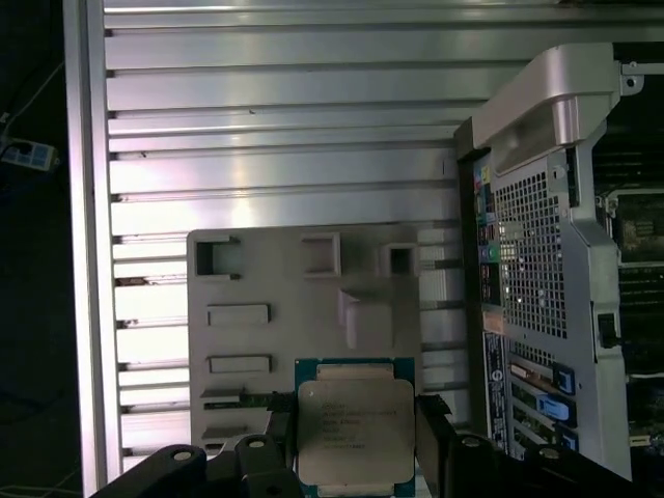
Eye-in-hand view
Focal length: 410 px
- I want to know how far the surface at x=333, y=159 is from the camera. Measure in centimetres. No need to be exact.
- It's 40 centimetres away.
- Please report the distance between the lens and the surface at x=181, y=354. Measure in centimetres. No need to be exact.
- 38 centimetres or so.
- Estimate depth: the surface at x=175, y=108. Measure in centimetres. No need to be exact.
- Depth: 39 centimetres.
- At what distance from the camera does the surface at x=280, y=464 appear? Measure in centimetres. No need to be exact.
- The camera is 10 centimetres from the surface at x=280, y=464.
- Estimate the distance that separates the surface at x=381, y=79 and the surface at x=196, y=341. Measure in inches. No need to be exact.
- Somewhere around 12 inches.
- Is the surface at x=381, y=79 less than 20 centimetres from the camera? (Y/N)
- N.
